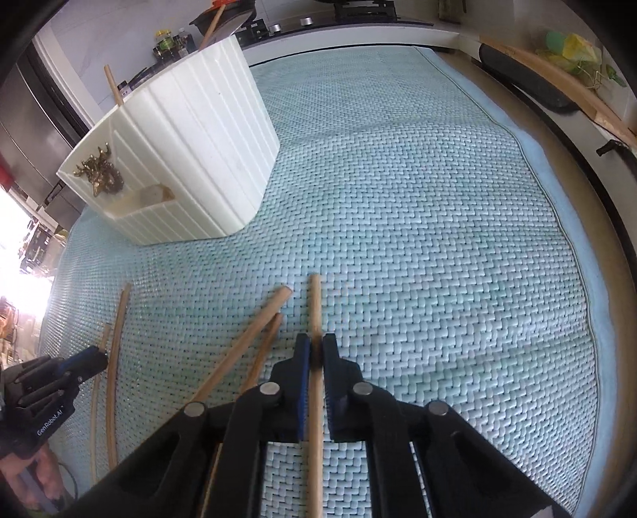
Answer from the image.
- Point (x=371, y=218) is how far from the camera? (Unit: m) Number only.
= 0.159
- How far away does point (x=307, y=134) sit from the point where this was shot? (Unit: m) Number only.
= 0.221
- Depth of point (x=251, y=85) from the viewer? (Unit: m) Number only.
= 0.146
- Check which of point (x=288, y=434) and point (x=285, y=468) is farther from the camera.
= point (x=285, y=468)
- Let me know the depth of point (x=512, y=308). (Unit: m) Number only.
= 0.111
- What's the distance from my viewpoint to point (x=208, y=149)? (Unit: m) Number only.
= 0.118
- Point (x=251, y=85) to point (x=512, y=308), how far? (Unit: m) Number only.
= 0.242
